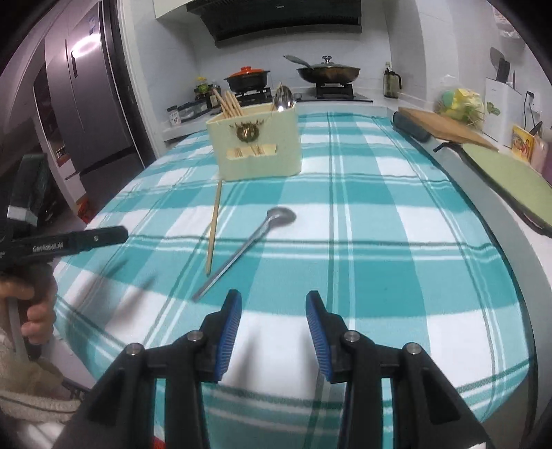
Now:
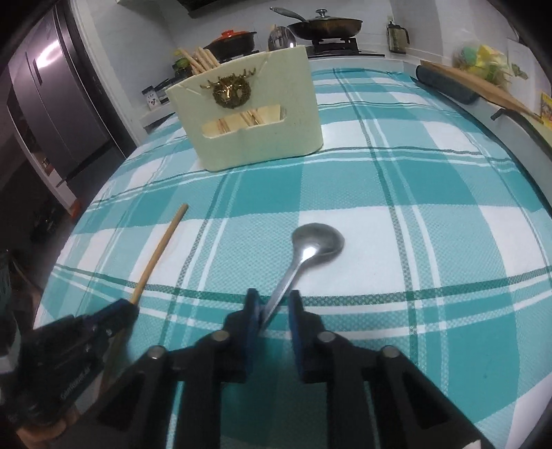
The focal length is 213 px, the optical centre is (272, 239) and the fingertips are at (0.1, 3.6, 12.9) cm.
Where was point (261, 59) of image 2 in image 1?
[267, 115]
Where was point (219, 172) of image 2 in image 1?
[233, 181]
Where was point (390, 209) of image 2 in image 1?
[330, 205]
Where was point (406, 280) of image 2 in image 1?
[330, 236]
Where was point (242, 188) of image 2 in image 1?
[246, 192]
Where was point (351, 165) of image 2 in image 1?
[314, 183]
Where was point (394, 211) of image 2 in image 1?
[332, 206]
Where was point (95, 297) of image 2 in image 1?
[131, 248]
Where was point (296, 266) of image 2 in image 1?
[265, 223]
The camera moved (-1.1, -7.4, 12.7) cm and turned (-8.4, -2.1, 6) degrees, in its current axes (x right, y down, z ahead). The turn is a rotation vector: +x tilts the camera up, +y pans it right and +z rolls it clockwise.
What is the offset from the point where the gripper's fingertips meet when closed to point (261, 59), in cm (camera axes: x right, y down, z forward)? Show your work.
In image 1: (267, 115)
Lens distortion: too large to triangulate
Depth ≈ 14.1 cm
Right of the camera ≈ -1.0 cm
Down from the camera ≈ -16.3 cm
From the fingertips = (right, down, depth) - fingertips = (-1.0, -16.3, 14.1) - (0.1, 3.6, 12.9) = (-1.1, -19.9, 1.2) cm
Between the fingers? no
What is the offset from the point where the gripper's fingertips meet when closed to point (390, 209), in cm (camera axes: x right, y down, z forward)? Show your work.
In image 1: (330, 205)
Lens distortion: too large to triangulate
Depth ≈ 15.3 cm
Right of the camera ≈ 9.6 cm
Down from the camera ≈ -2.4 cm
From the fingertips = (right, down, depth) - fingertips = (9.6, -2.4, 15.3) - (0.1, 3.6, 12.9) = (9.5, -6.0, 2.4) cm
Between the fingers? no
